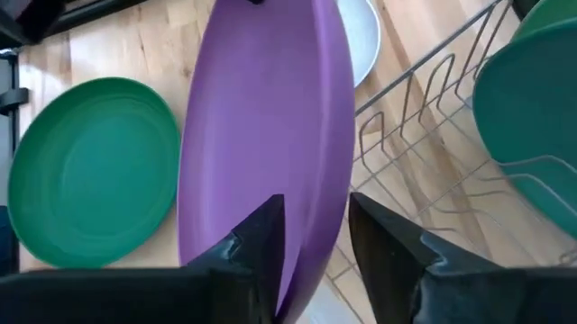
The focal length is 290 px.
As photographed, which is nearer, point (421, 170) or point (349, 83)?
point (349, 83)

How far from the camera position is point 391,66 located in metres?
0.380

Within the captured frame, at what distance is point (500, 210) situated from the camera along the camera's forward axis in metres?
0.320

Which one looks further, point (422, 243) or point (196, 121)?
point (196, 121)

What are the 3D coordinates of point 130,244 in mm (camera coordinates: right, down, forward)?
(-201, 104, 370)

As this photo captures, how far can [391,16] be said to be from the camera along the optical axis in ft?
1.298

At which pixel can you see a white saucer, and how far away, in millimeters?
(361, 36), 377 millimeters

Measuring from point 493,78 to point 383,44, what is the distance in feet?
0.585

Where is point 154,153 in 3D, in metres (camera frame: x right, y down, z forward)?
(-0.184, -0.012, 0.402)

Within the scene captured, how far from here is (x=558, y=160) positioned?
243mm

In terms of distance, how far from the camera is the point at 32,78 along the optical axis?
48.4 cm

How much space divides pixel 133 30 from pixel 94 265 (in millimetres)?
359

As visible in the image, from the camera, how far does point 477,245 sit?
0.317 meters

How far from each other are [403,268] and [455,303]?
1.8cm

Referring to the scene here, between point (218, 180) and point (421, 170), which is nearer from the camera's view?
point (218, 180)

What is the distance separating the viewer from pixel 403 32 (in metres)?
0.387

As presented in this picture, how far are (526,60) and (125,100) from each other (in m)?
0.464

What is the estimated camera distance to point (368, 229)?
86 millimetres
